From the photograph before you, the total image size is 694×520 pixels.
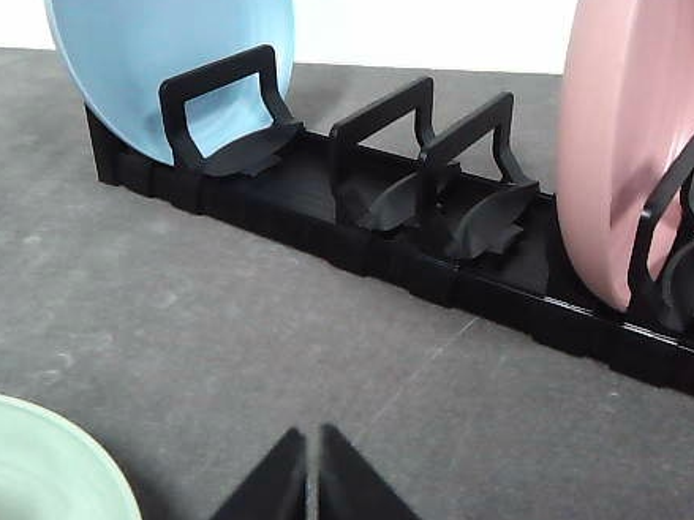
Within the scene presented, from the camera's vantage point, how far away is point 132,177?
1.537 ft

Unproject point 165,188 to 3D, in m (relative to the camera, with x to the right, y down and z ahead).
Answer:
(-0.117, -0.046, 0.457)

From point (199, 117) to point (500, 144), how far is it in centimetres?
20.2

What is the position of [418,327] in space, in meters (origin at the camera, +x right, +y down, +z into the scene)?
(0.035, 0.033, 0.352)

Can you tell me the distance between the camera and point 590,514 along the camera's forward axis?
26.0 centimetres

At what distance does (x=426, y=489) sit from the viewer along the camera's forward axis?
267mm

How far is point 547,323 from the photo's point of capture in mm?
339

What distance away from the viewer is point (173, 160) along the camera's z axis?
446mm

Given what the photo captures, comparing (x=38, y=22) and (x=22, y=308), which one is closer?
(x=22, y=308)

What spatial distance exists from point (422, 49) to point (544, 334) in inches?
16.92

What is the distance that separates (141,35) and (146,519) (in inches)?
12.41

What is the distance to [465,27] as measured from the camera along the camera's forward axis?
684 millimetres

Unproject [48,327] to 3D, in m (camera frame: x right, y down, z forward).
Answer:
(-0.147, 0.033, 0.344)

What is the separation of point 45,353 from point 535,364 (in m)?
0.23

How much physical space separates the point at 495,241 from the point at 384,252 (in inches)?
2.55

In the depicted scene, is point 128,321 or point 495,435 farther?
point 128,321

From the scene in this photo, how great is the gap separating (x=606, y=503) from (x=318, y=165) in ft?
0.99

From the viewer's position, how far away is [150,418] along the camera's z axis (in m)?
0.29

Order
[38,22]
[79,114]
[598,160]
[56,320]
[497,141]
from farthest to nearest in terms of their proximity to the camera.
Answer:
[38,22], [79,114], [497,141], [56,320], [598,160]

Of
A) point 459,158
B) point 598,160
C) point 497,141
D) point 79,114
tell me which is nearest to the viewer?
point 598,160

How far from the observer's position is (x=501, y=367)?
329 millimetres

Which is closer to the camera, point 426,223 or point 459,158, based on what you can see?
point 426,223

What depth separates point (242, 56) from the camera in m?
0.47
